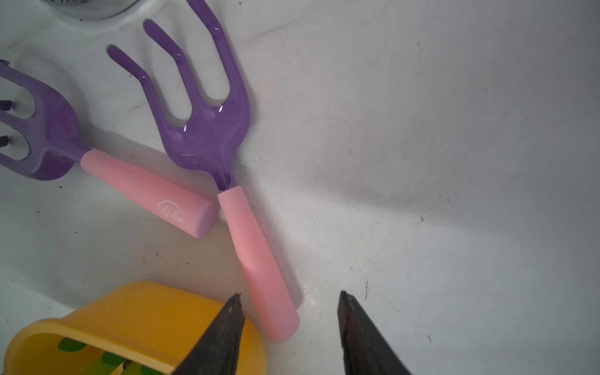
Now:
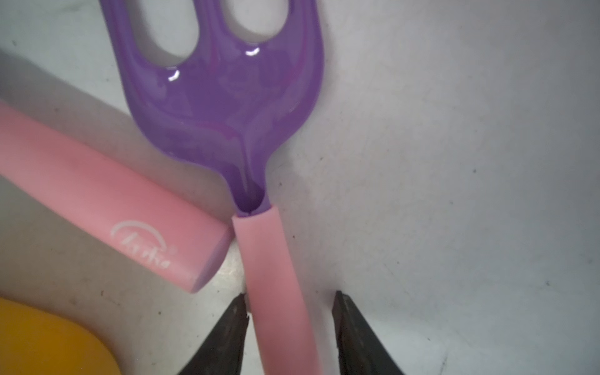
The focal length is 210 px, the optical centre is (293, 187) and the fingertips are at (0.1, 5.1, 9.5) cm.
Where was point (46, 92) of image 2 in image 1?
[127, 148]
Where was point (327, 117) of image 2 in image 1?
[259, 136]
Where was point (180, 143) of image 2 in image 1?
[189, 162]
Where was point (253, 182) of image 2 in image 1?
[225, 174]
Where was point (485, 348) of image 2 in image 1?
[393, 272]
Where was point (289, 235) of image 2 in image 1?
[250, 205]
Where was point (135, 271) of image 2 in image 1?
[172, 238]
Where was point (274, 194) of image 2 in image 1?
[238, 181]
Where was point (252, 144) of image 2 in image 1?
[221, 156]
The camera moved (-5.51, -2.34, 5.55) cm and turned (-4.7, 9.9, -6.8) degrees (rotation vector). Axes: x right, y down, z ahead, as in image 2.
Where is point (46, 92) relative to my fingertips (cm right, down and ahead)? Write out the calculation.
Same point in image 1: (127, 148)
Lens distortion: small, but non-square pixels can throw off triangulation
Depth by eye ≈ 7.7 cm
Right of the camera ≈ -9.1 cm
Down from the camera ≈ -3.2 cm
Offset = (right, down, depth) - fingertips = (-9.1, -3.2, 7.7) - (0.1, 5.1, 9.5) = (-9.2, -8.3, -1.8) cm
Would the fingertips close on that exact spot? no
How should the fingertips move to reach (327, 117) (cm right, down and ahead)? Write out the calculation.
Same point in image 1: (259, 136)
Lens distortion: small
With the camera's turn undone = (259, 136) rotated by (4.7, -9.9, 6.8) degrees = (227, 109)
Disparity in x = 227 - 327 = -100 px
Pixels from centre = 227 - 293 = -66 px
Depth = (focal length · move right - pixels from centre · move ahead) / disparity = (210 · (-5.51) - (-66) · 5.55) / (-100) = (-1157.1 - (-366.3)) / (-100) = -790.8 / (-100) = 7.9 cm
Right of the camera = (x - centre x) · depth / focal length = (327 - 293) · 7.9 / 210 = 1.3 cm
Down from the camera = (y - centre y) · depth / focal length = (117 - 187) · 7.9 / 210 = -2.6 cm
Offset = (right, down, depth) - fingertips = (1.3, -2.6, 7.9) - (0.1, 5.1, 9.5) = (1.2, -7.7, -1.6) cm
Would the fingertips close on that exact spot? no
